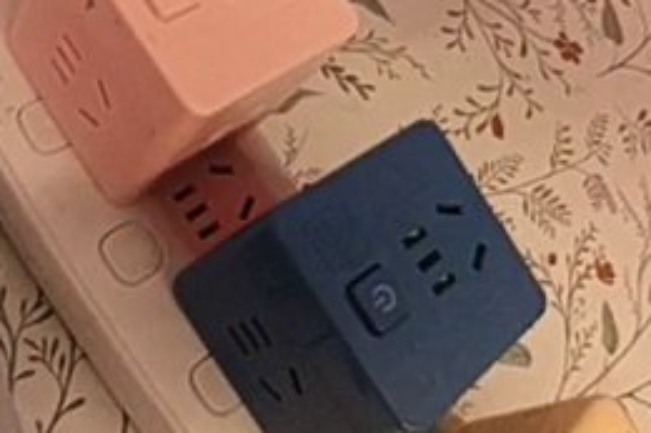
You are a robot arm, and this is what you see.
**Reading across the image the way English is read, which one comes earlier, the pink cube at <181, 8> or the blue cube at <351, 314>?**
the pink cube

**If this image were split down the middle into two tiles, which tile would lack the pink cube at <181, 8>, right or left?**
right

